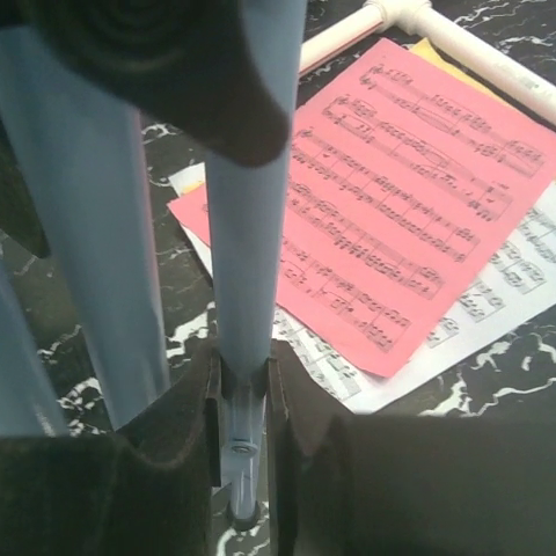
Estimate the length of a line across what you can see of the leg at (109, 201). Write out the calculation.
Physical size ~ 1.9 cm
Endpoints: (44, 225), (148, 188)
Apparent size = sqrt((148 - 44)**2 + (225 - 188)**2) = 110 px
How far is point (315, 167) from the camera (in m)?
0.426
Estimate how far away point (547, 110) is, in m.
0.440
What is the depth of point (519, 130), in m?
0.444
